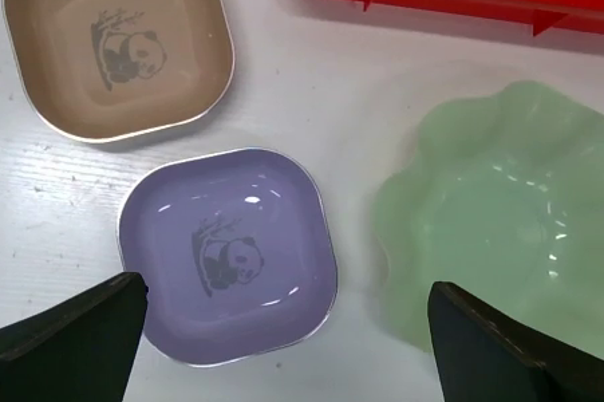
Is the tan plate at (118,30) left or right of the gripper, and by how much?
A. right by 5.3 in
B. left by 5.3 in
B.
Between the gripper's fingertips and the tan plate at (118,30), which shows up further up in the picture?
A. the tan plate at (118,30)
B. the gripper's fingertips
A.
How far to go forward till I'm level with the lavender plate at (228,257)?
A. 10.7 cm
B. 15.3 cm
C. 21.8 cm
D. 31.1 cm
B.
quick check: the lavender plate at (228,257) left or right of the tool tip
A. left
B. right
A.
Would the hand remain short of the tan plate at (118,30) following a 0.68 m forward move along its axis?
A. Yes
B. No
B.
